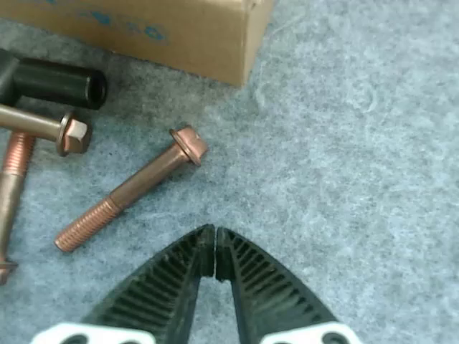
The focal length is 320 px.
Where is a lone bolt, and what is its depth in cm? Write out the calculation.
Pixel: (132, 187)
Opposite edges: (77, 247), (198, 135)
Span in pixels = sqrt((198 - 77)**2 + (247 - 135)**2) = 165 px
Real span ~ 7.1 cm
Depth = focal length * real span / span in pixels = 320 * 7.1 / 165 = 13.8 cm
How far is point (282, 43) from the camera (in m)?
0.16
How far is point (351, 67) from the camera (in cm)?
16.0
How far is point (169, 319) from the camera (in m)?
0.08
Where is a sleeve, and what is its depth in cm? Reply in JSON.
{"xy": [62, 83], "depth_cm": 14.3}
